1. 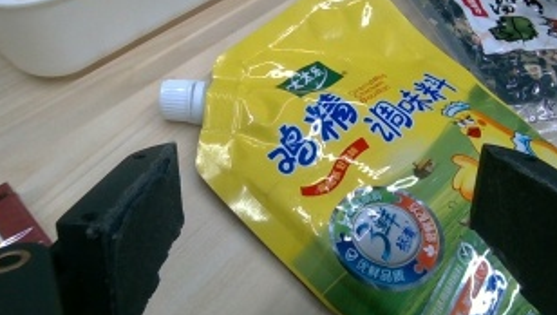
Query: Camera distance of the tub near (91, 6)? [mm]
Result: 182mm
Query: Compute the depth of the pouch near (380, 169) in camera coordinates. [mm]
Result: 165mm
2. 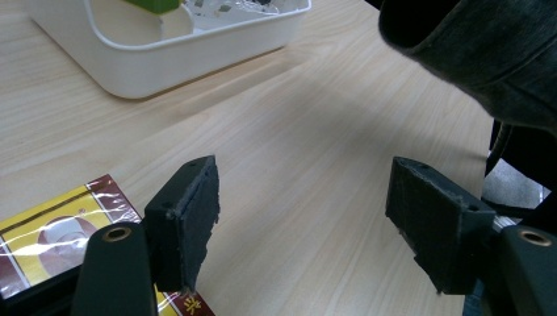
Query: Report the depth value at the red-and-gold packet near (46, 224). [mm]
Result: 124mm
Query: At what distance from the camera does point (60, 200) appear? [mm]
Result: 132mm
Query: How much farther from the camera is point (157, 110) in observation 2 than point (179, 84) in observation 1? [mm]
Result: 28mm
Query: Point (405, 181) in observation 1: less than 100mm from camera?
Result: No
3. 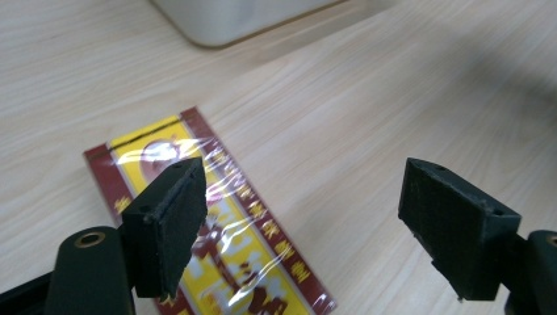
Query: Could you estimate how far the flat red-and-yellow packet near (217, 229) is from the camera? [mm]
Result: 124mm
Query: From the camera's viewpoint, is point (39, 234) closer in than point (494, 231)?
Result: No
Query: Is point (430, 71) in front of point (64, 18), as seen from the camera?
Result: No
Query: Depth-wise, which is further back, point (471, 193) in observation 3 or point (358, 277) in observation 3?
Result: Point (358, 277) in observation 3
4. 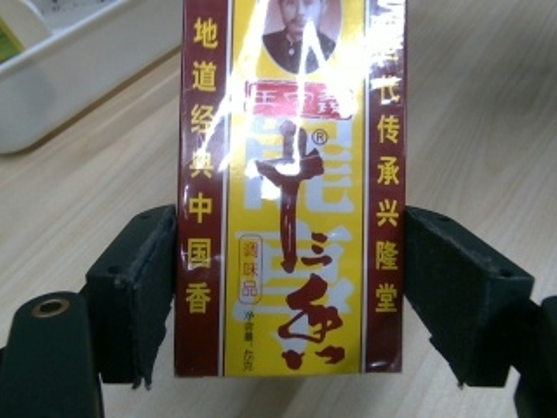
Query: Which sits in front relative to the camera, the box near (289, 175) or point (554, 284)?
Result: The box near (289, 175)
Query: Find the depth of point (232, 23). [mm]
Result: 92mm
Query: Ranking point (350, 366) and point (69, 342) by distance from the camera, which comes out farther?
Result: Point (350, 366)
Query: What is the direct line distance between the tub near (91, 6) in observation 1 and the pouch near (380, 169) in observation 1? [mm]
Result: 152mm
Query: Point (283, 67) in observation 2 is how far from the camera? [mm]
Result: 303mm
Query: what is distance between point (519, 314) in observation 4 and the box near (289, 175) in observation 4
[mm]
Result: 53mm
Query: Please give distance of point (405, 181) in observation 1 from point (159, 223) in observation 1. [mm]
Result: 109mm
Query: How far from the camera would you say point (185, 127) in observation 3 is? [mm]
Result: 149mm
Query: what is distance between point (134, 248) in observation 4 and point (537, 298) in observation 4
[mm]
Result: 167mm
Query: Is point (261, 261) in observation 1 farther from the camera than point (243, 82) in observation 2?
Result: No
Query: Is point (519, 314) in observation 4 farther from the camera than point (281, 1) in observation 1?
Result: No
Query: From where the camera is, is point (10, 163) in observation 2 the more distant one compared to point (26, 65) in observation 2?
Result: No
